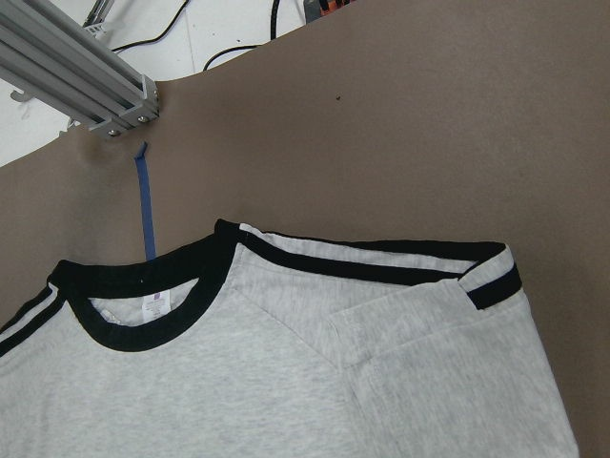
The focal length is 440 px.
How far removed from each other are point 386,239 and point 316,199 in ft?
0.20

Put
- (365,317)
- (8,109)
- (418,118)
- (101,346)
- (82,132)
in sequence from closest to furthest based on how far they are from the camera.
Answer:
(365,317) < (418,118) < (101,346) < (82,132) < (8,109)

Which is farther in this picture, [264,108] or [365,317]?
[264,108]

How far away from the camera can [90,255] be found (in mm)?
392

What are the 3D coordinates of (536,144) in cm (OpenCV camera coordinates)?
(14.9, -5.4, 28.5)

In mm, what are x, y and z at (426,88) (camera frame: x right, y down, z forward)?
(88, -101, 321)

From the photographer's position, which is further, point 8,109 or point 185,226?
point 8,109

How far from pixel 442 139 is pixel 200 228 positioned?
0.650 feet

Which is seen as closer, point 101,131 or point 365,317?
point 365,317

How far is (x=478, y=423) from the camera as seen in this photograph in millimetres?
257

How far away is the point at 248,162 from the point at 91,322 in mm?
186

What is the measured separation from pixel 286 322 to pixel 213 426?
90 mm

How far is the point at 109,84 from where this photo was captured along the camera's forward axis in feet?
1.14

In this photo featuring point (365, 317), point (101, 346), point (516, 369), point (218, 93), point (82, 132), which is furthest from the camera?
point (82, 132)

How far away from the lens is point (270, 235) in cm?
32.7

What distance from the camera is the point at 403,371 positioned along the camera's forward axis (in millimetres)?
277

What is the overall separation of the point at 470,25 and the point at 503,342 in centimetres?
22.4

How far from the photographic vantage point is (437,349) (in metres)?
0.27

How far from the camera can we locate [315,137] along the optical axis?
34.3 centimetres

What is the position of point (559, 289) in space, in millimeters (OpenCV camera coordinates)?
(150, 37, 261)

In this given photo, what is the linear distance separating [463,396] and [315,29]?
0.30 meters

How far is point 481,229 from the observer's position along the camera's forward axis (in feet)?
0.93

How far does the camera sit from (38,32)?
0.958 feet
